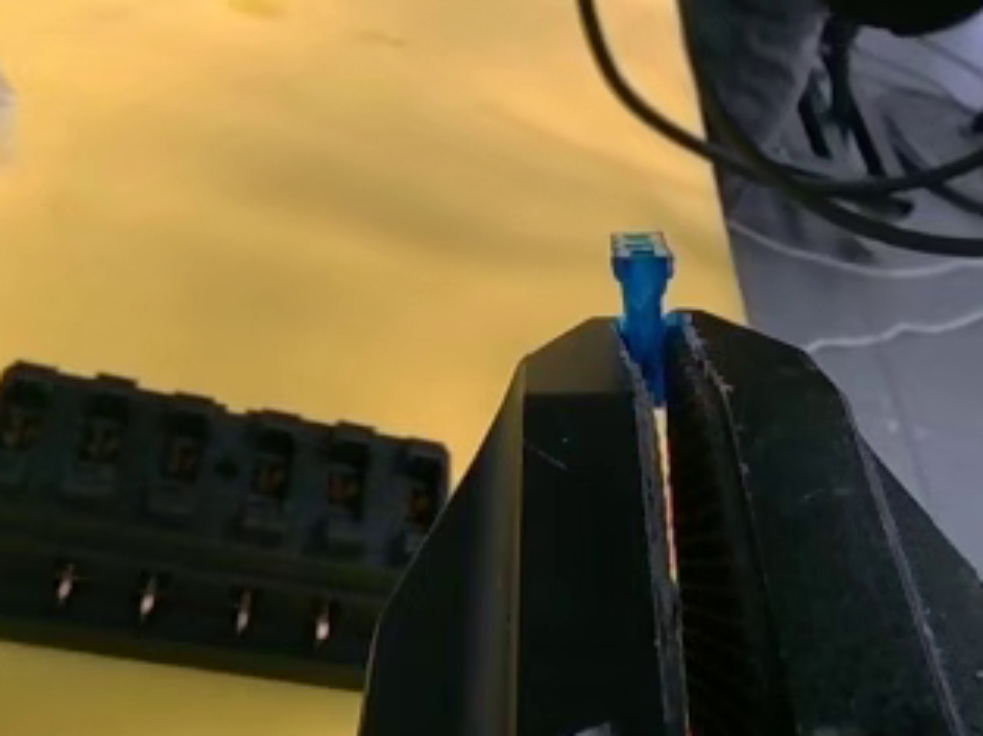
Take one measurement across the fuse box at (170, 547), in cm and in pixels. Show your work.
Actual span ≈ 4.8 cm
Edges: (154, 663), (192, 396)
Span in pixels = √((192 − 154)² + (663 − 396)²) = 270 px
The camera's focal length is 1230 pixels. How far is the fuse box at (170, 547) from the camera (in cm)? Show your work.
Depth = focal length × actual span ÷ span in pixels = 1230 × 4.8 ÷ 270 = 21.9 cm
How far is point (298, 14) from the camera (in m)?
0.417
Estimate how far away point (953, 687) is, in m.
0.061
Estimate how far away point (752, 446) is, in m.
0.073
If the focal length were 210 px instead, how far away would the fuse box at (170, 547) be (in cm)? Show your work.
Depth = focal length × actual span ÷ span in pixels = 210 × 4.8 ÷ 270 = 3.7 cm
